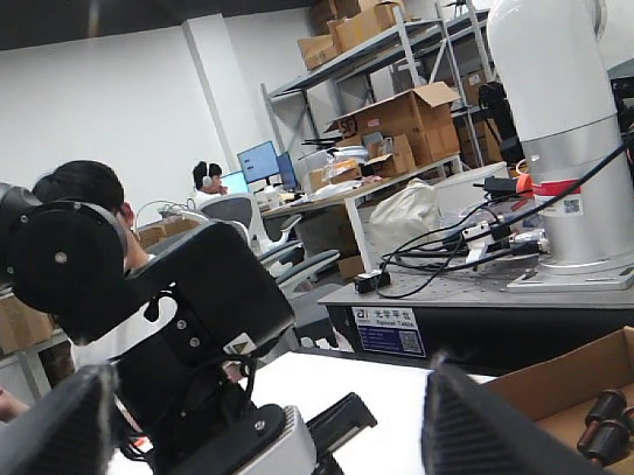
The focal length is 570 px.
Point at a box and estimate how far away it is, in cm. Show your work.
Location: (20, 327)
Edge pixels: (10, 295), (31, 345)
Span in the image = sqrt((31 - 10)^2 + (345 - 295)^2) = 54 px
Physical span: about 19.9 cm
Distance = focal length * physical span / span in the image = 570 * 19.9 / 54 = 210.1 cm
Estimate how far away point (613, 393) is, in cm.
44.3
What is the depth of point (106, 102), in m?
4.040
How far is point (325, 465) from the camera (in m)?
0.299
